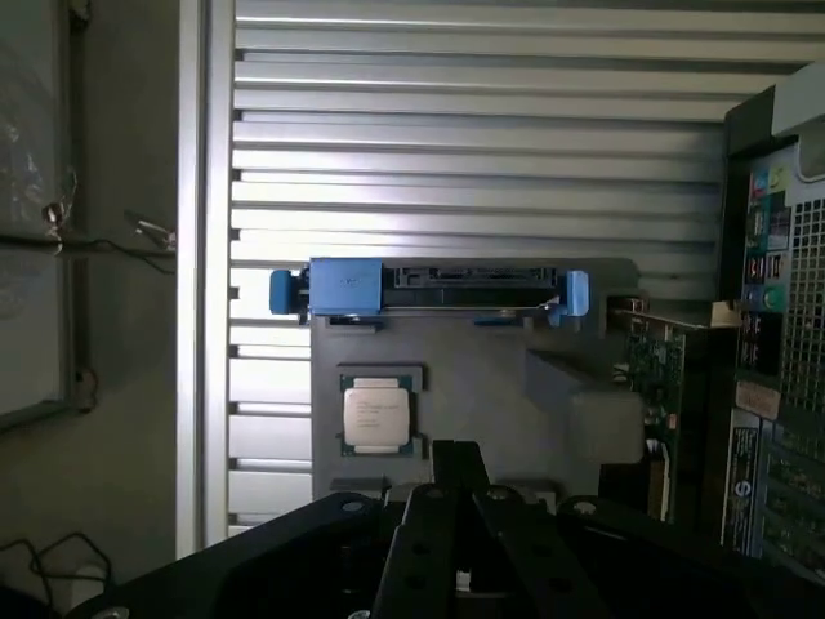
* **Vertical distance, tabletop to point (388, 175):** 0.0 in
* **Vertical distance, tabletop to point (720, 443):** 0.7 in
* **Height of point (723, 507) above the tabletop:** 0.7 in
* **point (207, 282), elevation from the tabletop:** 0.0 in
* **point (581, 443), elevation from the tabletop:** 5.6 in
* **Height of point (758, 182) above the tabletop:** 1.2 in
